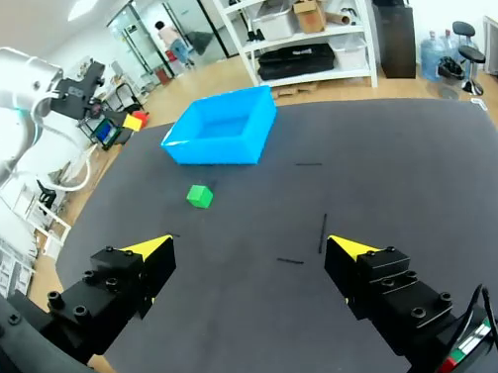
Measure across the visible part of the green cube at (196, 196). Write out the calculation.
Physical size ≈ 4.9 cm
Opposite edges: (186, 196), (213, 196)
Apparent size = 213 - 186 = 27 px
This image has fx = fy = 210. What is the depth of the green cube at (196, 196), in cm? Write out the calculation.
Distance from the camera = focal length * physical size / apparent size = 210 * 4.9 / 27 = 38.1 cm
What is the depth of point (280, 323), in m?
0.201
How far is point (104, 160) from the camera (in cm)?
283.1
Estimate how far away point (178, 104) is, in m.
2.761
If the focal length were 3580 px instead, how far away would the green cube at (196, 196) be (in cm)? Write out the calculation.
Distance from the camera = focal length * physical size / apparent size = 3580 * 4.9 / 27 = 649.7 cm
